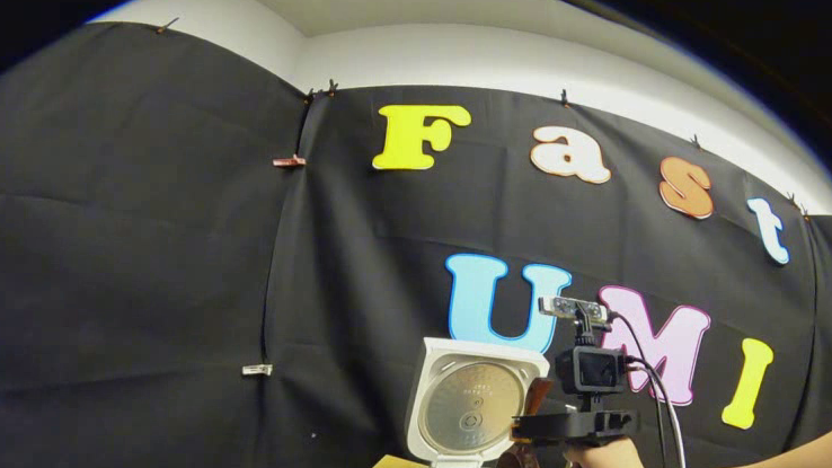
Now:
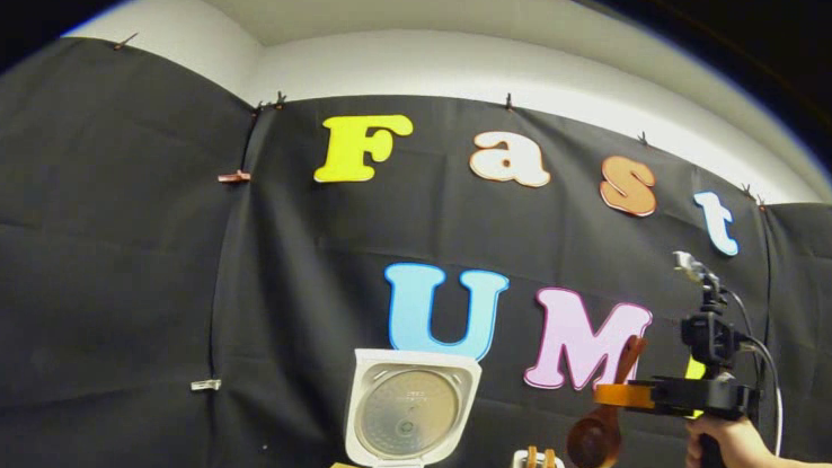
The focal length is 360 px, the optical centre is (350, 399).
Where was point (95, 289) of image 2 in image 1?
[145, 268]
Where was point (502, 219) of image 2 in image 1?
[564, 214]
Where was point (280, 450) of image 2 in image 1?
[329, 440]
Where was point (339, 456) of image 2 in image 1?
[395, 448]
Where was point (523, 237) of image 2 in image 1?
[585, 233]
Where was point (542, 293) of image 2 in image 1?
[605, 291]
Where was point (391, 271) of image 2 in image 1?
[452, 261]
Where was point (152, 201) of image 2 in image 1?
[206, 181]
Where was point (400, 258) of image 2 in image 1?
[462, 249]
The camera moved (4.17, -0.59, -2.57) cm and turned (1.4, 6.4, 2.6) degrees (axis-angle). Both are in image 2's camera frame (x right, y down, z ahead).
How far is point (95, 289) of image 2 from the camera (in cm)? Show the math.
Match in image 1: (145, 268)
Lens distortion: too large to triangulate
Estimated depth ≈ 62.1 cm
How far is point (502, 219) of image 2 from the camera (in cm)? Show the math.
Match in image 1: (564, 214)
Lens distortion: too large to triangulate
Estimated depth ≈ 81.4 cm
